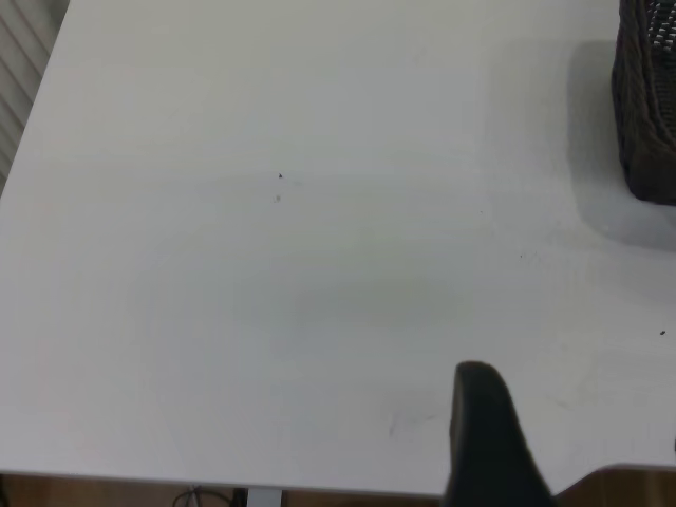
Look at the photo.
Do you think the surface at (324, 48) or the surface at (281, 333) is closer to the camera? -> the surface at (281, 333)
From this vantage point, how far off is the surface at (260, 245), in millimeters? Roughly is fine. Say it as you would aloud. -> four hundred eighty-five millimetres
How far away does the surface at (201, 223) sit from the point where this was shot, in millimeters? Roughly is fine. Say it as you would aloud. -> four hundred ninety-five millimetres
